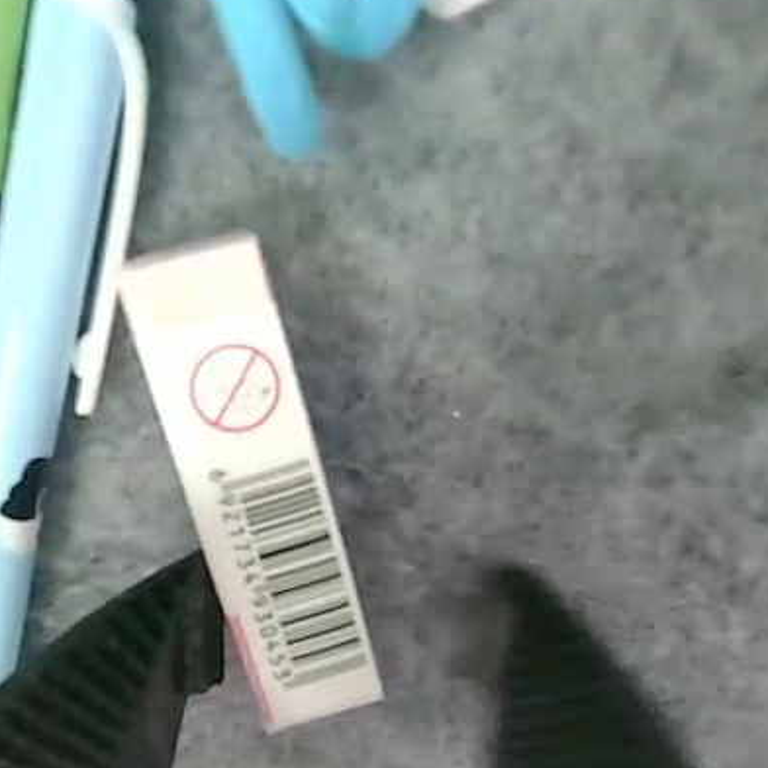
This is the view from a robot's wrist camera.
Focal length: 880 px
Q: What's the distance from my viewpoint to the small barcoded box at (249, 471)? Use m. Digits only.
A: 0.108
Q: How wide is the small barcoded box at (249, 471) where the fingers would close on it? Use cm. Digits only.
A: 1.7
